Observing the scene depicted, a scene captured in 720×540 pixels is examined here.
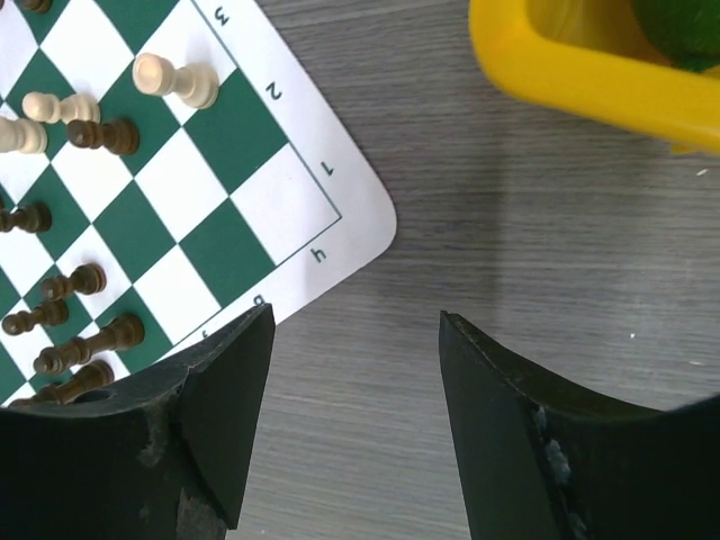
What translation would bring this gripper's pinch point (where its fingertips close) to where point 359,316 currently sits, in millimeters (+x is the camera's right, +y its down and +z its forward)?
(2, 2, 34)

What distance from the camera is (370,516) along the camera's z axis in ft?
0.665

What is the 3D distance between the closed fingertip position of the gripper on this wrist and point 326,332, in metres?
0.043

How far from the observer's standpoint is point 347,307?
185mm

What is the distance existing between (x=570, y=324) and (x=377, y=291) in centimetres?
7.3

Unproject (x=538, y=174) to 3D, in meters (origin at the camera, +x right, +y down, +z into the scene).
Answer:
(0.061, -0.033, 0.152)

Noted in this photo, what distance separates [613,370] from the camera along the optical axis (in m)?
0.158

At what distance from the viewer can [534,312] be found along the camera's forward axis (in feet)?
0.531

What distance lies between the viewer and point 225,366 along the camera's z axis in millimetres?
103

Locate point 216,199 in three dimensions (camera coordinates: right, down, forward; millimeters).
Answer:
(-63, -30, 192)

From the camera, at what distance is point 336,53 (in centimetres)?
16.4

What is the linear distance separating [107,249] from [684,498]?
23.7 cm

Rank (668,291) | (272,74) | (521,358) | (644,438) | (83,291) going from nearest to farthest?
(644,438)
(521,358)
(668,291)
(272,74)
(83,291)

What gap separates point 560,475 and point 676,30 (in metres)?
0.108

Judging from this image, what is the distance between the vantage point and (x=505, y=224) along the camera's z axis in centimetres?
15.9

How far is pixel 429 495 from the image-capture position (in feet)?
0.626

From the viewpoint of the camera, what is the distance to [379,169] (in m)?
0.169

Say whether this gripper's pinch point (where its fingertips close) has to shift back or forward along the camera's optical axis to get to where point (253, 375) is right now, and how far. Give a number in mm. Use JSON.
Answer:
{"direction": "back", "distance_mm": 18}

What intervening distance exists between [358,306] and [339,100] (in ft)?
0.267

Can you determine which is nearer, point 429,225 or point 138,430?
point 138,430

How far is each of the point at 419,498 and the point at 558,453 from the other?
0.150 meters

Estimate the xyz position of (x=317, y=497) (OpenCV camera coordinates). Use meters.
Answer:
(-0.021, 0.109, 0.209)

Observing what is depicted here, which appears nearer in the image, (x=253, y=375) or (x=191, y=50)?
(x=253, y=375)

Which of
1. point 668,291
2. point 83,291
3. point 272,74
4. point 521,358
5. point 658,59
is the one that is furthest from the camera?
point 83,291

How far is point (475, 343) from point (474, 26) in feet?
0.243

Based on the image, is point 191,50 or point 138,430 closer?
point 138,430

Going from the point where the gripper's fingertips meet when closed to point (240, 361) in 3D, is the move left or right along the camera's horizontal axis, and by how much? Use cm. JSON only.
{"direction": "left", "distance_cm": 2.9}
